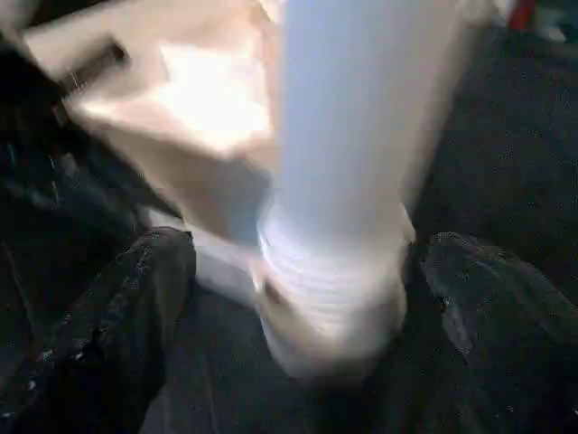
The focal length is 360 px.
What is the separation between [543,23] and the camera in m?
0.476

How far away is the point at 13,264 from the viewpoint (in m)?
0.184

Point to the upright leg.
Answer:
(339, 181)

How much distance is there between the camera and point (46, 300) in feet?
0.559
